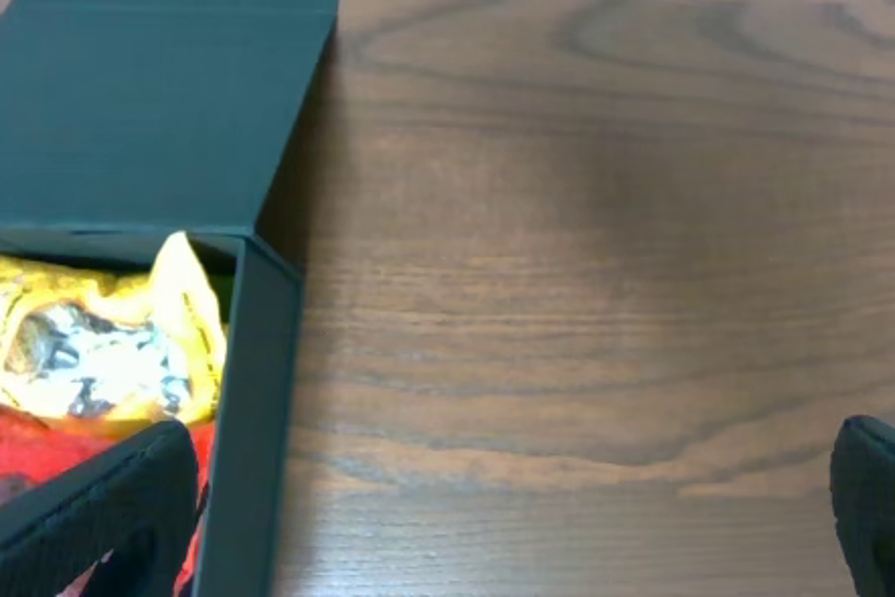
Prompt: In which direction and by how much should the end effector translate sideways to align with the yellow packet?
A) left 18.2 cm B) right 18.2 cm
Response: A)

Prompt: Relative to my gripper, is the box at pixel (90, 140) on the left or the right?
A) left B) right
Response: A)

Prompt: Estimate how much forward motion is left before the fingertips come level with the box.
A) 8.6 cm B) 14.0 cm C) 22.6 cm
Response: C)

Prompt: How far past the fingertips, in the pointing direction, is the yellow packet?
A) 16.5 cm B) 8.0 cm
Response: A)

